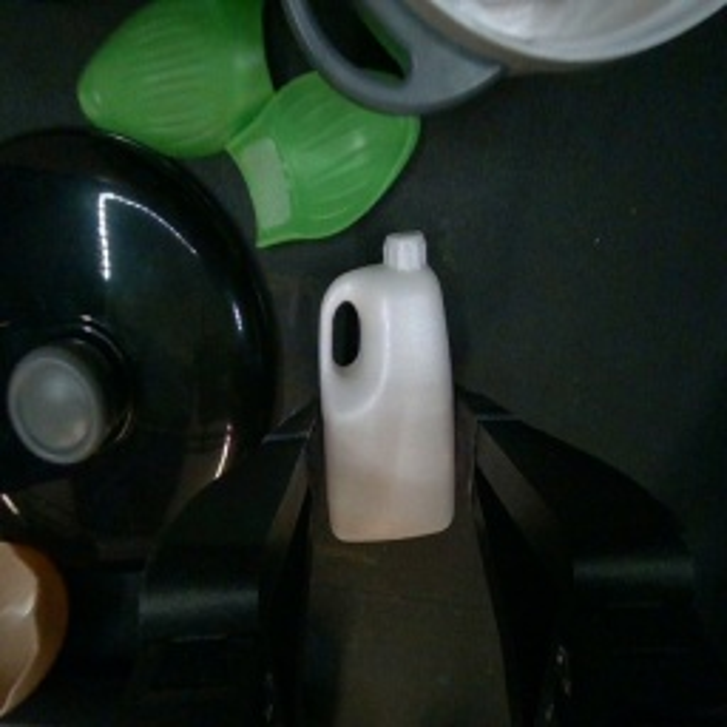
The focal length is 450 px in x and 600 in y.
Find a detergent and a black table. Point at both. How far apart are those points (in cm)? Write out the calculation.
Detergent: at (390, 398), depth ≈ 12.9 cm
Black table: at (611, 257), depth ≈ 15.0 cm
Offset in the image plane ≈ 8.4 cm
Depth offset = 15.0 - 12.9 = 2.1 cm
Total distance = √(offset in the image plane² + depth offset²) = √(8.4² + 2.1²) = 8.7 cm
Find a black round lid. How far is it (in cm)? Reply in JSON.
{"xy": [115, 313], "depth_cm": 13.5}
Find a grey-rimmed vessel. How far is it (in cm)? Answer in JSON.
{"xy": [498, 35], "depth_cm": 8.6}
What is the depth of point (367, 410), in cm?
13.0
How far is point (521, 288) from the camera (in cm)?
15.2
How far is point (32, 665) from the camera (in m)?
0.144
